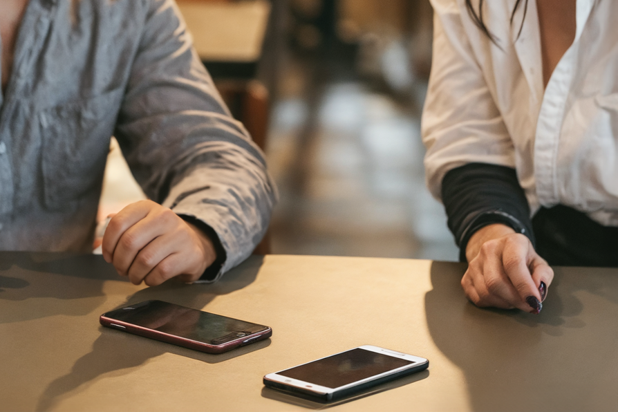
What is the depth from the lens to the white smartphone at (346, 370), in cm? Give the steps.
Edges: (264, 383), (428, 361)
True size across the line of sight ≈ 14.0 cm
Size in pixels = sqrt((428 - 264)^2 + (383 - 361)^2) = 165 px
Focal length ≈ 1850 px
Depth = focal length * true size / size in pixels = 1850 * 14.0 / 165 = 157.0 cm
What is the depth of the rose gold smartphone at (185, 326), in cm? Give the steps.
Edges: (100, 317), (271, 334)
True size across the line of sight ≈ 15.2 cm
Size in pixels = sqrt((271 - 100)^2 + (334 - 317)^2) = 172 px
Depth = focal length * true size / size in pixels = 1850 * 15.2 / 172 = 163.5 cm
